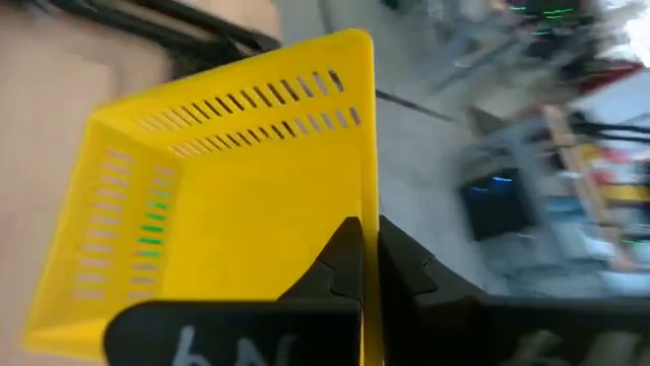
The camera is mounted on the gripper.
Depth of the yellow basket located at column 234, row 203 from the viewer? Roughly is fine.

198 millimeters.

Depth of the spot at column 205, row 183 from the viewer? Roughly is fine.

212 millimeters.

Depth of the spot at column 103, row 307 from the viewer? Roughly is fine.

178 millimeters.

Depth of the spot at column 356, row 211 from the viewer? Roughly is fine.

168 millimeters.

